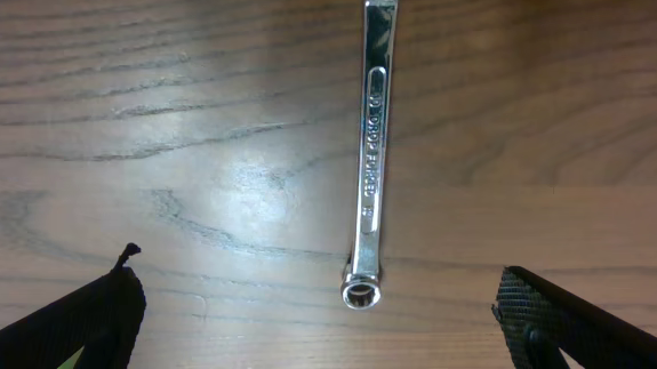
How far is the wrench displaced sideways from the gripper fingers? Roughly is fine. right by 1 inch
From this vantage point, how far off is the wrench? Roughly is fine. about 6 inches
